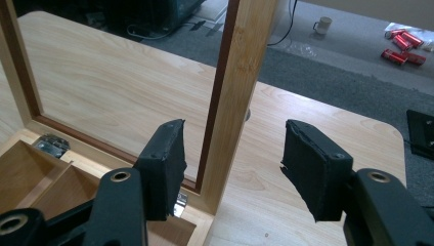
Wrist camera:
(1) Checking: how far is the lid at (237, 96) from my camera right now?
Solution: 5.2 inches
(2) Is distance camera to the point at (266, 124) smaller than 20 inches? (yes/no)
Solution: yes
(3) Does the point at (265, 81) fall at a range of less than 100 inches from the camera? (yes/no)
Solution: yes
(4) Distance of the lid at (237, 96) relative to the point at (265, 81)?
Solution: 50.7 inches
